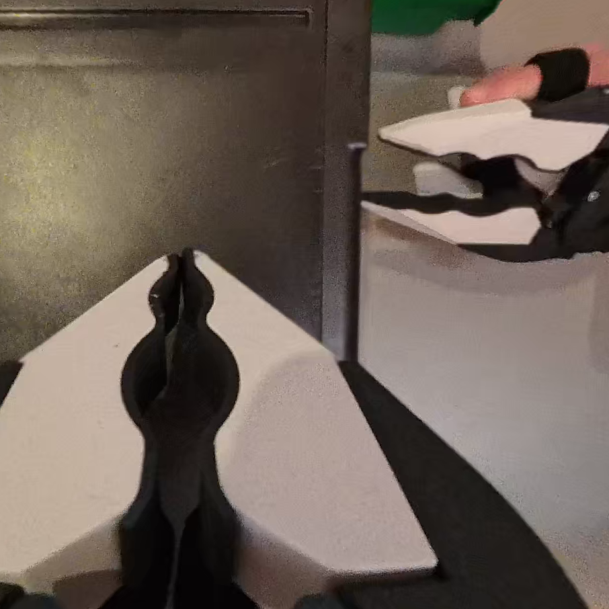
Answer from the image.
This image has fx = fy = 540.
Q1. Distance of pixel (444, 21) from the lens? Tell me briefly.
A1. The range from the camera to pixel (444, 21) is 42.2 cm.

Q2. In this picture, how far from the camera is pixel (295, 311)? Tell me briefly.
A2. Seen from the camera, pixel (295, 311) lies at a depth of 17.9 cm.

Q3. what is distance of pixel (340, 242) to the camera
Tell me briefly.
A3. Relative to the camera, pixel (340, 242) sits at a depth of 18.3 cm.

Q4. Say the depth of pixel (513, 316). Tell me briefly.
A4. Seen from the camera, pixel (513, 316) lies at a depth of 43.3 cm.

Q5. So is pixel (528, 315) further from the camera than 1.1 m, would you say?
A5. No.

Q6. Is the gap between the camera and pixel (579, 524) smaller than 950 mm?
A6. Yes.

